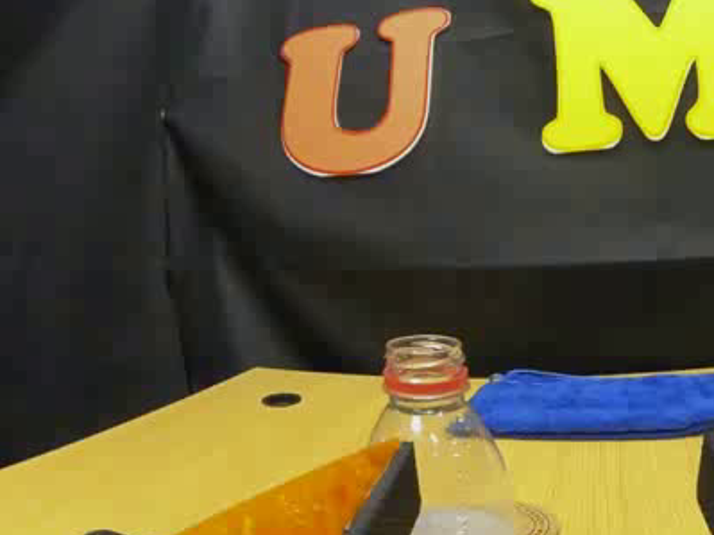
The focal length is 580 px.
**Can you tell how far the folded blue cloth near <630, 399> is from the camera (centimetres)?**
50.8 centimetres.

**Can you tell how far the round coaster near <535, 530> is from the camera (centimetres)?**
34.2 centimetres.

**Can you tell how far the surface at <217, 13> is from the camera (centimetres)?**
99.1 centimetres.

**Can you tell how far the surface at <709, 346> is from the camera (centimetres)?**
58.9 centimetres.

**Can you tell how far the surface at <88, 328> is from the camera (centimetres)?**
87.1 centimetres.

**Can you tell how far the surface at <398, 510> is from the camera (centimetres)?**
13.1 centimetres.

